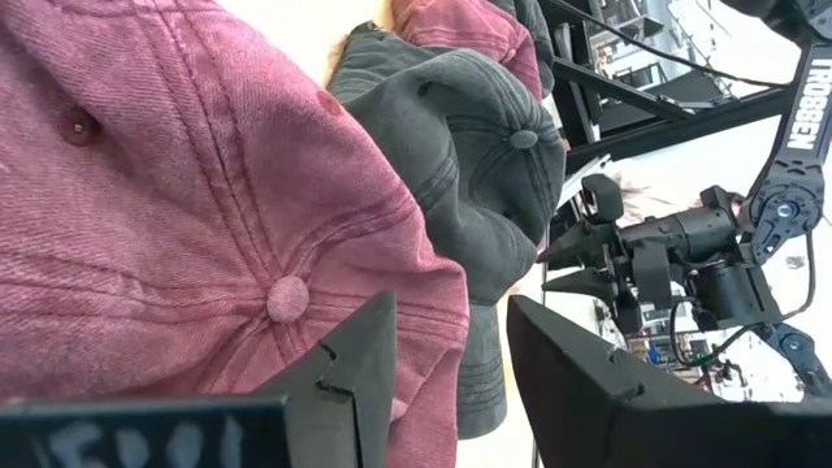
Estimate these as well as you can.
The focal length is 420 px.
Estimate the camera's range to the top button. (in inches) No need to be exact.

5

For the top button, is its width over 1 inch? (Y/N)

N

